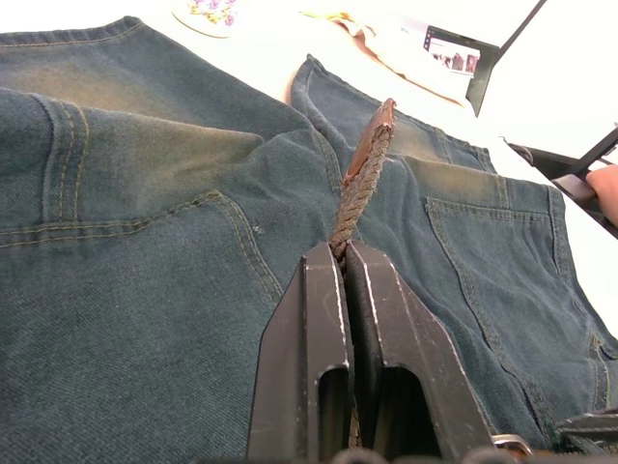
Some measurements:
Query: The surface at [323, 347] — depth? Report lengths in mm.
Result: ~61 mm
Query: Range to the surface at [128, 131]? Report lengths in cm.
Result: ~20.6 cm
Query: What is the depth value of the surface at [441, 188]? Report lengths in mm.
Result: ~339 mm
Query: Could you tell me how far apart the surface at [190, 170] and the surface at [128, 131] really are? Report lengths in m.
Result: ~0.038 m
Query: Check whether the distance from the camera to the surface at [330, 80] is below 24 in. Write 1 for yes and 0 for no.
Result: 1
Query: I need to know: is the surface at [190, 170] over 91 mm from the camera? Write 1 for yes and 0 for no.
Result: 1
